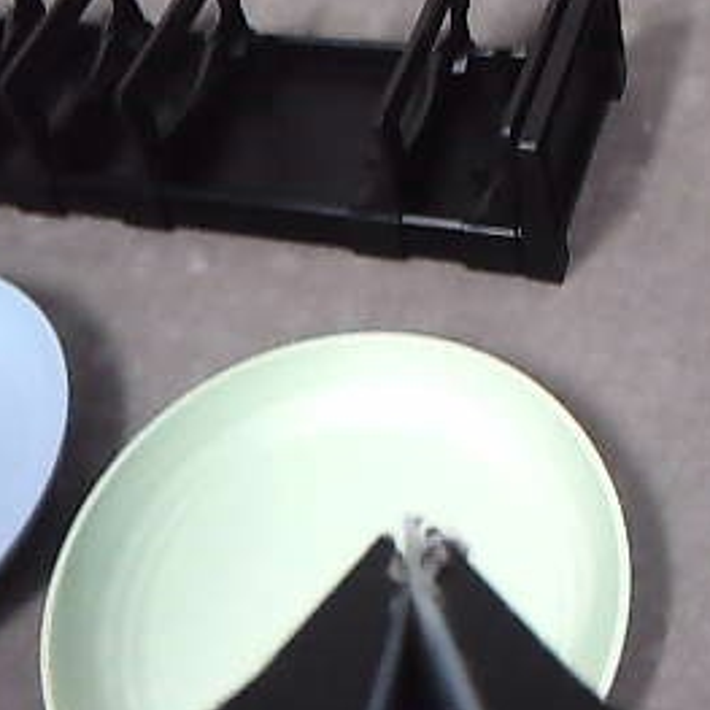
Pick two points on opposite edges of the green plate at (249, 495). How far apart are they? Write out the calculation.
True span ≈ 20.1 cm
Edges: (49, 595), (611, 486)
Span in pixels = √((611 − 49)² + (595 − 486)²) = 572 px
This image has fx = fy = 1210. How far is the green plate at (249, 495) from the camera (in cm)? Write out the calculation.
Depth = focal length × true span / span in pixels = 1210 × 20.1 / 572 = 42.5 cm
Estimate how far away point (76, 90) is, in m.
0.580
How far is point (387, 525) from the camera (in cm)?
44.0
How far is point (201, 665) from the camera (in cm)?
42.2
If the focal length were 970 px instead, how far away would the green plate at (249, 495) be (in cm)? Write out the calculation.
Depth = focal length × true span / span in pixels = 970 × 20.1 / 572 = 34.1 cm
